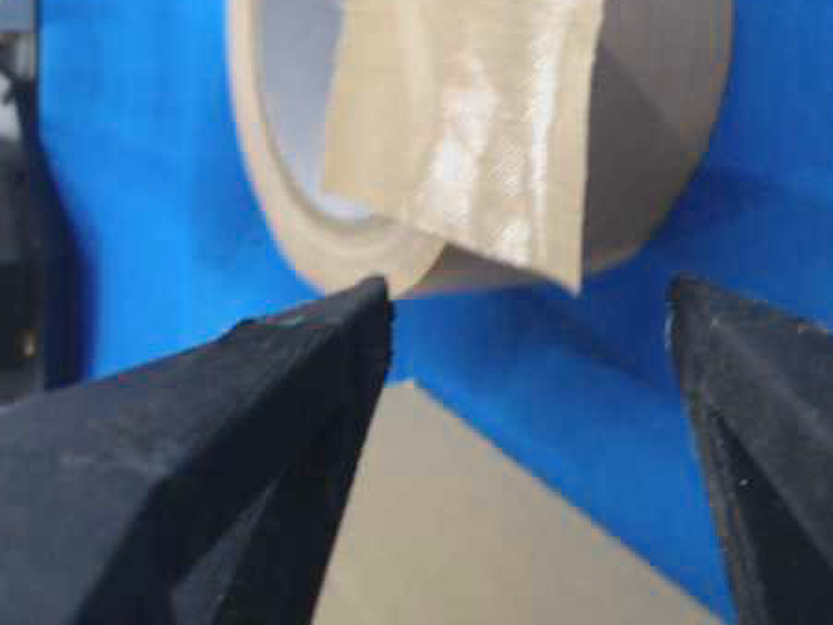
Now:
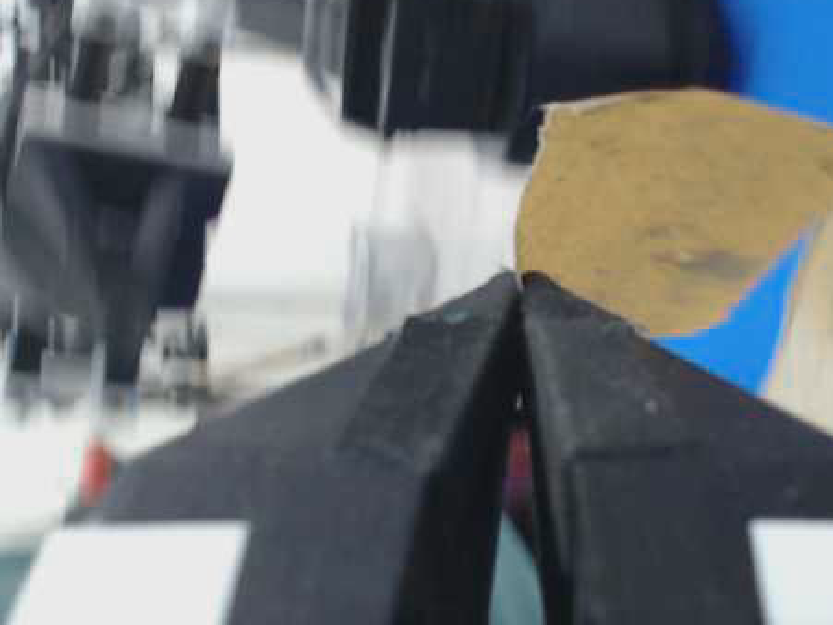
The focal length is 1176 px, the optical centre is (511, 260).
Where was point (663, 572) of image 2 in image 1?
on the gripper
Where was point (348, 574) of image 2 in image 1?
on the gripper
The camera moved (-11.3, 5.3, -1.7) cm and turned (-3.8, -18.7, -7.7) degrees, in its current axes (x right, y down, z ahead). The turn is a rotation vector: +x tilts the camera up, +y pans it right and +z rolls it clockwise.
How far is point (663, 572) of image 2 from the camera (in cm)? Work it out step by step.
Match in image 1: it moves with the camera, so can't triangulate
Depth by eye ≈ 6.5 cm
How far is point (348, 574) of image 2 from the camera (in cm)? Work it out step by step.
Match in image 1: it moves with the camera, so can't triangulate
Depth by eye ≈ 6.3 cm
